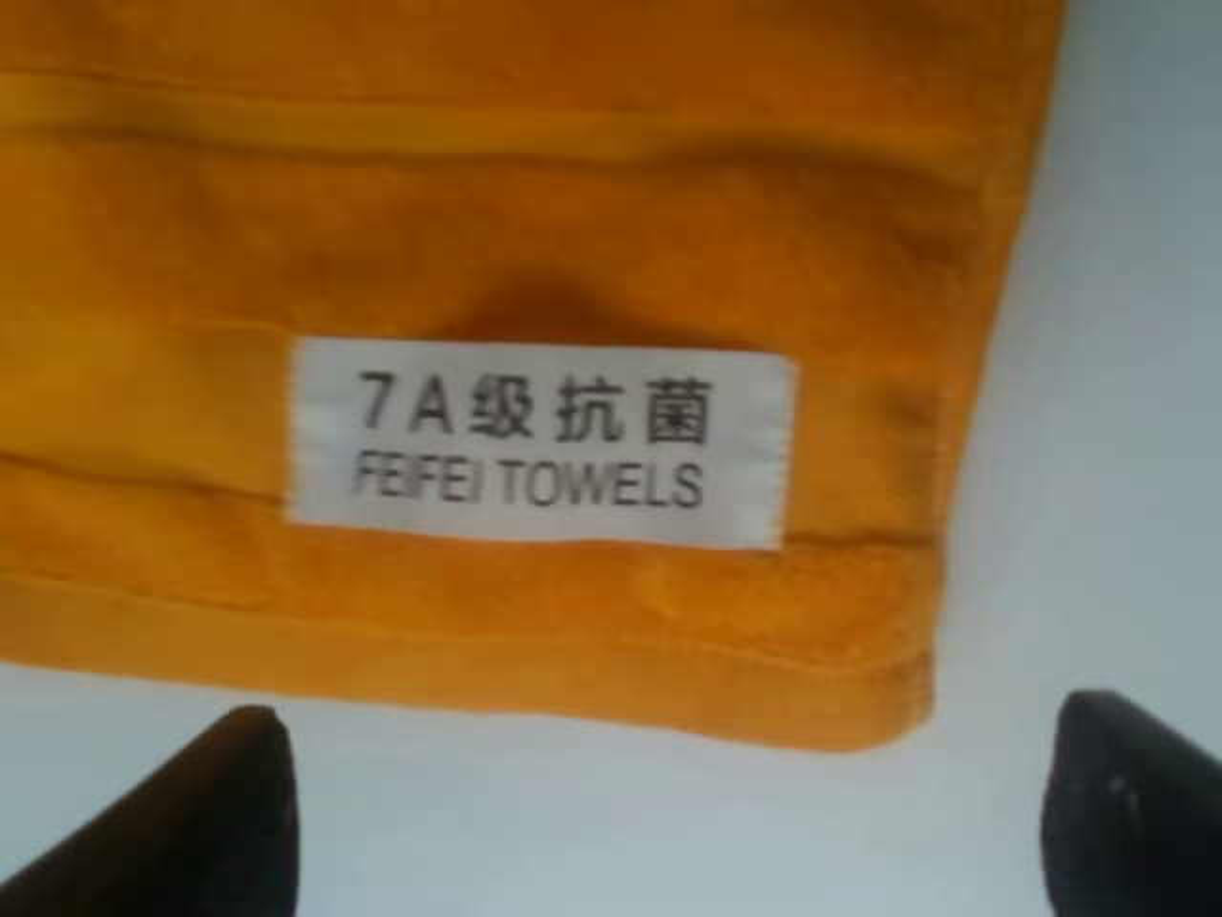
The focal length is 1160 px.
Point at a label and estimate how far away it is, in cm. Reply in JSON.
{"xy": [539, 442], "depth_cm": 17.6}
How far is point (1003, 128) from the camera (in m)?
0.168
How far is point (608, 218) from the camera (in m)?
0.177
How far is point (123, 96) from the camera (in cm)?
18.8
